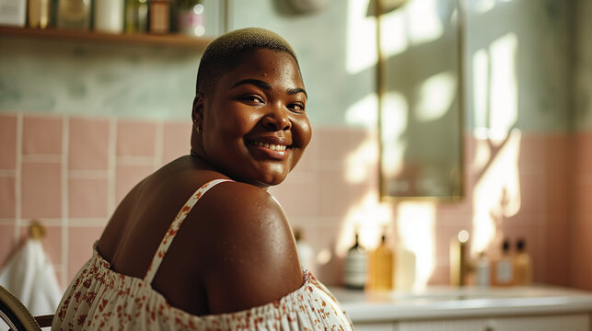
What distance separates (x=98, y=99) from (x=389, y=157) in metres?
1.12

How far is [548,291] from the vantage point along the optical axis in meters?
2.36

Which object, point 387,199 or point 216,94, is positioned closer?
point 216,94

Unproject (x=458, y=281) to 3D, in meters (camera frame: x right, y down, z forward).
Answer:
(0.64, 0.46, 2.44)

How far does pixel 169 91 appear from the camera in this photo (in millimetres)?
2236

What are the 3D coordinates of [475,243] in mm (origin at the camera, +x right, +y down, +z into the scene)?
(734, 318, 2529)

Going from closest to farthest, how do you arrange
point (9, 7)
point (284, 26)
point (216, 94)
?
point (216, 94), point (9, 7), point (284, 26)

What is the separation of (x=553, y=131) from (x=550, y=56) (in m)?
0.32

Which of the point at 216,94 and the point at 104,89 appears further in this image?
the point at 104,89

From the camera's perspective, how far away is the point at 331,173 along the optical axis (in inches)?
94.2

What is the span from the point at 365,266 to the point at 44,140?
1.22m

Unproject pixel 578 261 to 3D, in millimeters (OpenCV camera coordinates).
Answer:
(1206, 411, 2639)

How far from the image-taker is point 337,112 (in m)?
2.39

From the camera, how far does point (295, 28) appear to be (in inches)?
93.0

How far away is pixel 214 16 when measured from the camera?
225cm

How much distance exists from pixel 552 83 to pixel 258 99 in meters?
2.27

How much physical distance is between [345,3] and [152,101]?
0.84 meters

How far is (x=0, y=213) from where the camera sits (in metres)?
2.08

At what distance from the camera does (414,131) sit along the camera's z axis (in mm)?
2473

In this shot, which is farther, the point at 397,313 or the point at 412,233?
the point at 412,233

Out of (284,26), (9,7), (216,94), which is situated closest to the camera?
(216,94)

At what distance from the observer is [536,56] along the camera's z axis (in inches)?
104

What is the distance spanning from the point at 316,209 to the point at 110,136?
2.64 feet
